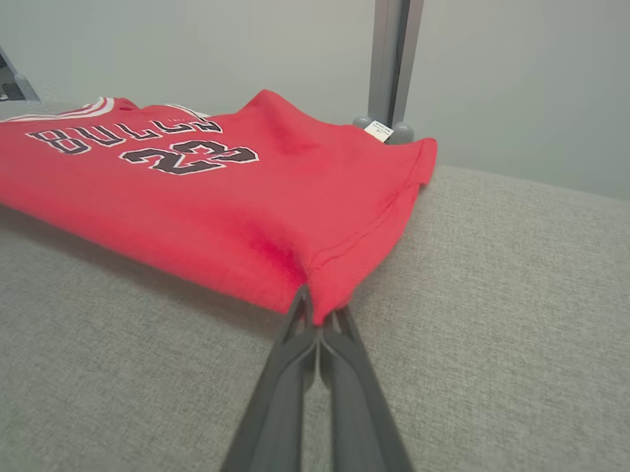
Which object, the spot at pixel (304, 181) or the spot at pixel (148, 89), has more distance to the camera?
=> spot at pixel (148, 89)
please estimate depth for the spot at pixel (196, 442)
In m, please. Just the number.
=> 0.128
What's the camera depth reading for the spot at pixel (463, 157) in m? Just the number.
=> 0.579
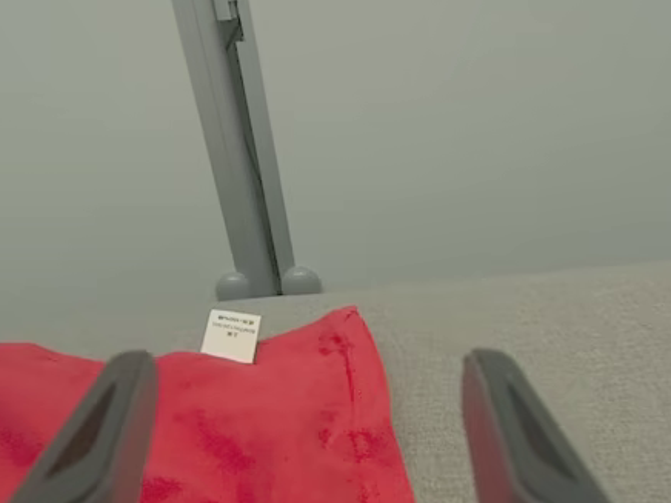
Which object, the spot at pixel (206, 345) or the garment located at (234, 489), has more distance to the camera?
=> spot at pixel (206, 345)
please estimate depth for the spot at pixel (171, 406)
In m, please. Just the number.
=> 0.316
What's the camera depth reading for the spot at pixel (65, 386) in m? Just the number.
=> 0.310
